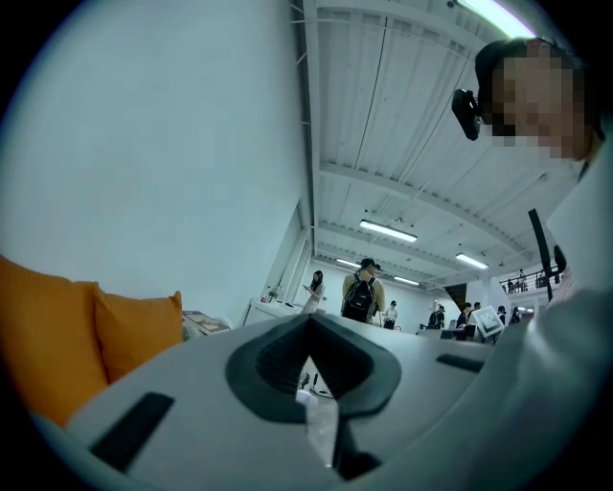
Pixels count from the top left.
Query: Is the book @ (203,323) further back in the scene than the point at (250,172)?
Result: Nope.
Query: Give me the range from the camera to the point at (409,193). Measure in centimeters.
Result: Approximately 165.5 centimeters.
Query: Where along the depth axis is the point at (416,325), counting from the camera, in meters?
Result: Approximately 3.390 meters.
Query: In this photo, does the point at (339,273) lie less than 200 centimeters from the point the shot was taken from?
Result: Nope.
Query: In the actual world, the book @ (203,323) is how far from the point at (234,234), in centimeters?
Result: Approximately 56.2 centimeters.
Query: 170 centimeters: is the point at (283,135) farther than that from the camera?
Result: Nope.
